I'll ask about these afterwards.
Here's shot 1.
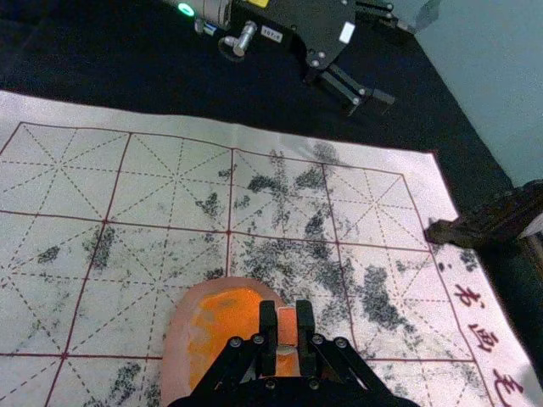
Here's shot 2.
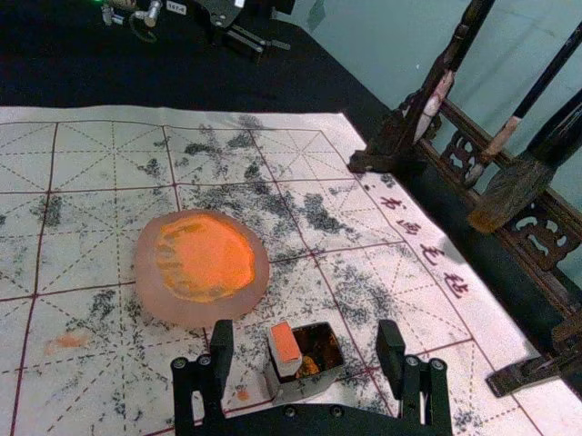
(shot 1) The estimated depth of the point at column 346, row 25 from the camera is 26.2 centimetres.
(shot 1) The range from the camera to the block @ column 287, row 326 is 15.8 centimetres.
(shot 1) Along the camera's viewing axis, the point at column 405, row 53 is 57.8 centimetres out.
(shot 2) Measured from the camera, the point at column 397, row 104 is 55.3 centimetres away.
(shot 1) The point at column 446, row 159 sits 41.6 centimetres from the camera.
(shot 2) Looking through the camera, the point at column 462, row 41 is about 30.6 centimetres away.
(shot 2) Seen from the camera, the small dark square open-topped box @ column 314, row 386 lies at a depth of 19.8 centimetres.
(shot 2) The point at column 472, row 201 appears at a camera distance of 31.0 centimetres.
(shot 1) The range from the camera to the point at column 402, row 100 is 48.0 centimetres.
